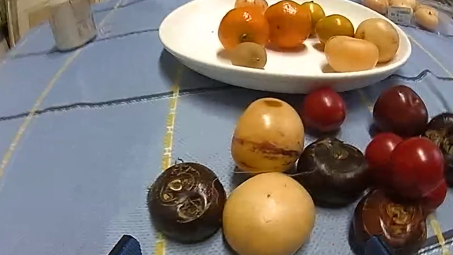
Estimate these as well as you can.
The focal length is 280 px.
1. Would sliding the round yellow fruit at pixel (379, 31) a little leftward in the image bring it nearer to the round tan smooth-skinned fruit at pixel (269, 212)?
Yes
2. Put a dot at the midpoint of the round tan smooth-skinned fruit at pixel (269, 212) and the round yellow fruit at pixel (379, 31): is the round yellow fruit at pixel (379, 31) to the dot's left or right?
Right
